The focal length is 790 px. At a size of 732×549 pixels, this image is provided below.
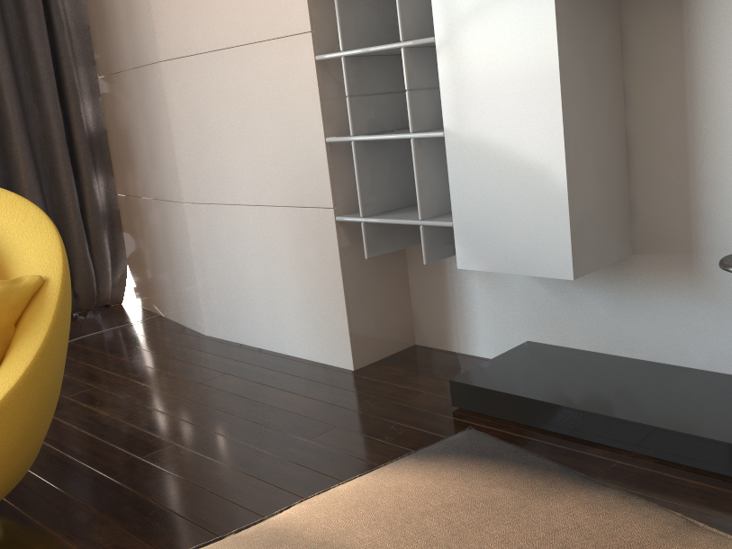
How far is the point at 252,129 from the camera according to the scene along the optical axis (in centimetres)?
352

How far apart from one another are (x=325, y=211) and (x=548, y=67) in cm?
124

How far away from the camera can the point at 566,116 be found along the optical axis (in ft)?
7.75

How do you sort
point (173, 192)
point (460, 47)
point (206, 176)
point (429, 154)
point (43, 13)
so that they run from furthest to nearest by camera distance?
point (43, 13) → point (173, 192) → point (206, 176) → point (429, 154) → point (460, 47)

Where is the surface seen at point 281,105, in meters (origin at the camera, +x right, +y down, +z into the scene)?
(-0.35, -0.70, 3.34)

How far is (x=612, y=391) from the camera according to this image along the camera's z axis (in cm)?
254

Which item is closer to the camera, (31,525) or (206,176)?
(31,525)

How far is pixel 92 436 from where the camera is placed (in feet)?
10.1

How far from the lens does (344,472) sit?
249cm

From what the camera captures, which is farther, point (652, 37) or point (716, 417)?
point (652, 37)

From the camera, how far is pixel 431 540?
124 cm

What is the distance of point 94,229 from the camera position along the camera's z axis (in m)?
4.89

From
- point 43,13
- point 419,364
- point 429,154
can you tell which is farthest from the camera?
point 43,13

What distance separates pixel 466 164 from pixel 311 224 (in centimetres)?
92

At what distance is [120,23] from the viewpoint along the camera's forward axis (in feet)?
14.1

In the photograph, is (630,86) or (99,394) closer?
(630,86)

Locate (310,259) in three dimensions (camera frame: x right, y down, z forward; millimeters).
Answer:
(-236, -65, 3438)

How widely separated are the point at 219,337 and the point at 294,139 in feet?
4.23

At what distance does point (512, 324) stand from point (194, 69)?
6.18ft

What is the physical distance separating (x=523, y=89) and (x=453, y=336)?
1335mm

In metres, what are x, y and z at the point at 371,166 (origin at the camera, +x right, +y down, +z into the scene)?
(0.02, -0.43, 3.14)

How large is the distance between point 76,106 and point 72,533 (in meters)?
2.99

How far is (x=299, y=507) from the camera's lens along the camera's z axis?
1511 mm
